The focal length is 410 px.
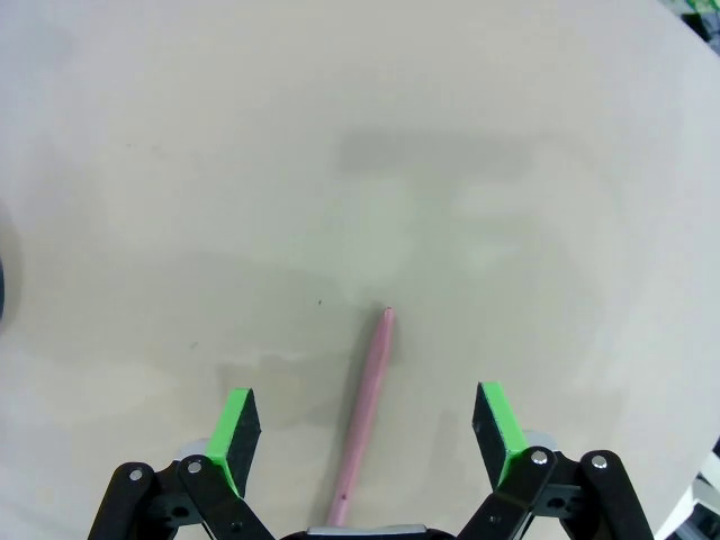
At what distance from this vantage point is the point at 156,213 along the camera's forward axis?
15.7 centimetres

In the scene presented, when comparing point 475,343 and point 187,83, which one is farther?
point 475,343

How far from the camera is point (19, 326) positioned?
161 millimetres

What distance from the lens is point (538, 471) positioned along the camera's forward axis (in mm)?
88

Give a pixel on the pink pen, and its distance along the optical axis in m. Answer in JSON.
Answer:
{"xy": [380, 349], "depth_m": 0.171}

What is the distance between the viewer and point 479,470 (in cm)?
19.6

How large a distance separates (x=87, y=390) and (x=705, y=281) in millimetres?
356

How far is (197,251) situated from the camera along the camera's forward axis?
162 mm

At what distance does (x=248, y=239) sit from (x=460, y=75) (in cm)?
11.3

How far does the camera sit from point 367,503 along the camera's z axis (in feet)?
0.640

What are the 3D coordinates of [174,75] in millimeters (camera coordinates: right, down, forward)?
(-78, -87, 145)

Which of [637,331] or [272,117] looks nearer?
[272,117]

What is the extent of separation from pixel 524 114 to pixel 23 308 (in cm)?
26.2

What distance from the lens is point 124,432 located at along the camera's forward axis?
0.177m

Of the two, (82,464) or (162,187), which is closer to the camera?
(162,187)

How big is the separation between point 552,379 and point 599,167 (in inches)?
4.23

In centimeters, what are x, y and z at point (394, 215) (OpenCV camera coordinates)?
(1.4, -2.7, 16.5)

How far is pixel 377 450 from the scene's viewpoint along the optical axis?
18.8cm
